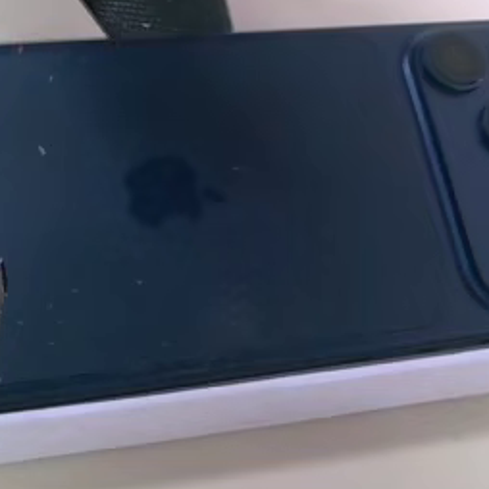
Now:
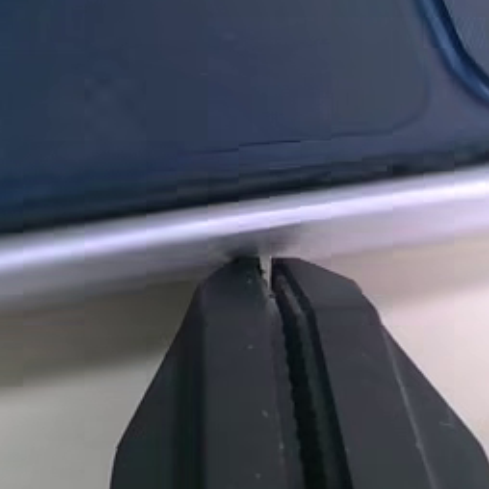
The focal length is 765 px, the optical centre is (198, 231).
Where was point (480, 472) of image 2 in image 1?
on the gripper
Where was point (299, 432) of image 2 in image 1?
on the gripper
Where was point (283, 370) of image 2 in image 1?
on the gripper
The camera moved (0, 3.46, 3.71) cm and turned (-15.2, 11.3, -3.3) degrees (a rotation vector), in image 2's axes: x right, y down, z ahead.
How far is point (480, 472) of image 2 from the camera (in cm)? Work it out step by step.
Same point in image 1: it moves with the camera, so can't triangulate
Depth ≈ 6.3 cm
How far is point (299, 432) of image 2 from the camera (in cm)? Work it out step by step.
Same point in image 1: it moves with the camera, so can't triangulate
Depth ≈ 6.7 cm
